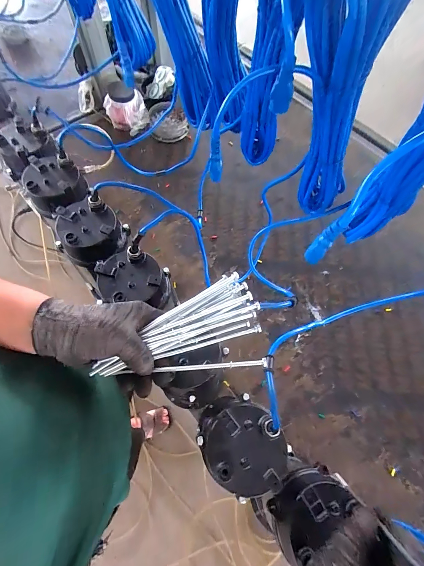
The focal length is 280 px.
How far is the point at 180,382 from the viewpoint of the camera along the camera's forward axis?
0.41m

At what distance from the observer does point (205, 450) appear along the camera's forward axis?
1.268ft

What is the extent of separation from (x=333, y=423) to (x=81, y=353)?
1.897ft

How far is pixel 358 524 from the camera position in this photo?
0.27 meters

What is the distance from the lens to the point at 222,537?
1102mm

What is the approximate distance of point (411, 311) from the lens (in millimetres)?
728

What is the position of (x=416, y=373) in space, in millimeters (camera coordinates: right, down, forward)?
(499, 222, 674)

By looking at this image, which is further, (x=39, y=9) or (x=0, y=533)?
(x=39, y=9)

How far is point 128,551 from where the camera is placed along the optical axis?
1108 millimetres

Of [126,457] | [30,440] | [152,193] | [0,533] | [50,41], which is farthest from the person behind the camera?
[50,41]

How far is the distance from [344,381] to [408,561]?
448 mm

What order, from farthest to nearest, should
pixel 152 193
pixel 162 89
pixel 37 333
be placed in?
pixel 162 89 → pixel 152 193 → pixel 37 333

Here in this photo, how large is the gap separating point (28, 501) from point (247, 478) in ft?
0.84

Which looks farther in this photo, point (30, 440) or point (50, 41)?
point (50, 41)

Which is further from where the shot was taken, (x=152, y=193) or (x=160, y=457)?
(x=160, y=457)

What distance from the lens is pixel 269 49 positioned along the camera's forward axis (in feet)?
1.13

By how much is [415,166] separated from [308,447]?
21.95 inches

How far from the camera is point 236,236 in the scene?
0.83m

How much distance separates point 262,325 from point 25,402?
545mm

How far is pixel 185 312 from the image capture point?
336 millimetres

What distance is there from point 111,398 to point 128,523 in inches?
44.86

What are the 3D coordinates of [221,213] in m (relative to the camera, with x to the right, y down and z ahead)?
(0.030, -0.217, 0.863)

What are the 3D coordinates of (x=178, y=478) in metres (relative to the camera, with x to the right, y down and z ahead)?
(-0.148, 0.860, 1.216)
